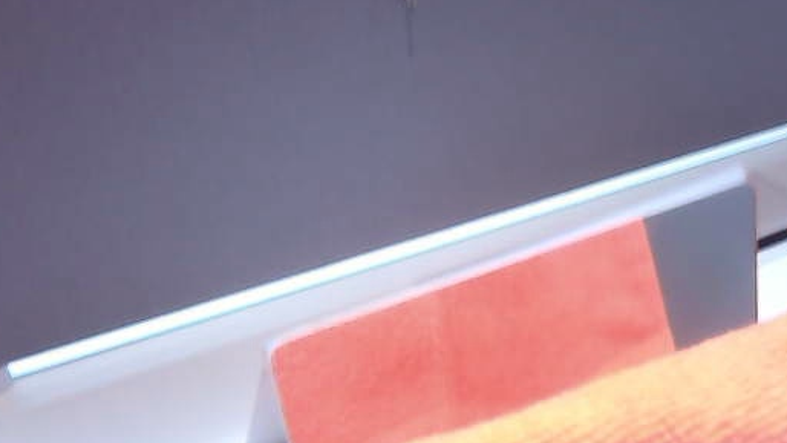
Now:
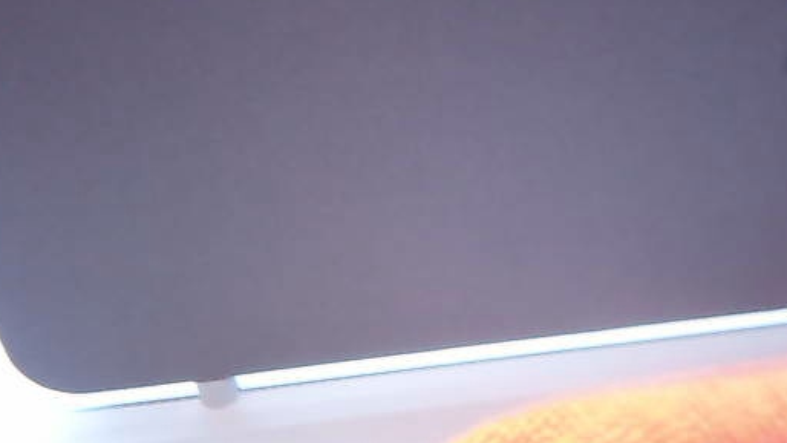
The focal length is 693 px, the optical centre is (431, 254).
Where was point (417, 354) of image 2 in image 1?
[171, 316]
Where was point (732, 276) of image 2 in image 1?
[411, 211]
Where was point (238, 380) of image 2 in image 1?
[10, 368]
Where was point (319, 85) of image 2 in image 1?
[31, 104]
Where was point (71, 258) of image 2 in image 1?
out of view
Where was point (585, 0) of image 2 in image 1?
[245, 18]
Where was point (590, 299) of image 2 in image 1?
[307, 246]
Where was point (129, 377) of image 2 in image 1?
out of view
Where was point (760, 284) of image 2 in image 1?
[432, 214]
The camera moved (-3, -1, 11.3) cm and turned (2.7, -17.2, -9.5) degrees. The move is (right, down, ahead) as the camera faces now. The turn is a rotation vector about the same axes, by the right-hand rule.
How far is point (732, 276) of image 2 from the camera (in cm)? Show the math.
Same point in image 1: (411, 211)
Lens distortion: small
Corrected for the turn = (411, 211) rotated by (-2.7, 17.2, 9.5) degrees = (628, 258)
Disparity in x = 628 − 732 = -104 px
Pixels from centre = 628 − 431 = 197 px
Depth = (focal length × move right − pixels from centre × move ahead) / disparity = (693 × (-3) − 197 × 11.3) / (-104) = (-2079 − 2226.1) / (-104) = -4305.1 / (-104) = 41.4 cm
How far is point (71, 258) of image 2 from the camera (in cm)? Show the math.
Same point in image 1: out of view, so can't triangulate
Depth by eye ≈ 34.8 cm
